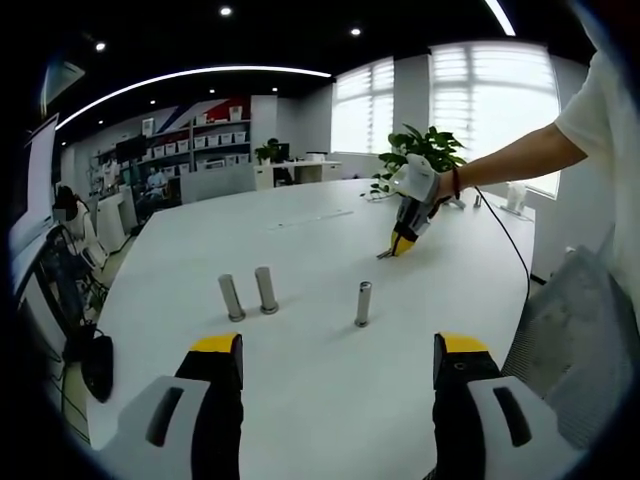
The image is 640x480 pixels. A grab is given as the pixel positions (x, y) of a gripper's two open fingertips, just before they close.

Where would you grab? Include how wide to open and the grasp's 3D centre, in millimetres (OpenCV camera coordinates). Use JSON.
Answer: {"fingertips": [[349, 305], [375, 303]], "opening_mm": 33, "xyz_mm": [35, 73, 249]}

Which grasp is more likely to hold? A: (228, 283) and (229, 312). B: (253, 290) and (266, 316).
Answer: A

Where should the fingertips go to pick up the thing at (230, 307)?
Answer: [[220, 295], [241, 297]]

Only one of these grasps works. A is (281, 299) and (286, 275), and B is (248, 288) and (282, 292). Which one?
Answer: B

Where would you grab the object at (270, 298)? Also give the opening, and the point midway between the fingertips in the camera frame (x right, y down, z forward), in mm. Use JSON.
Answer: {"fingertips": [[251, 289], [280, 289]], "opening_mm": 40, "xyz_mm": [-92, 60, 267]}

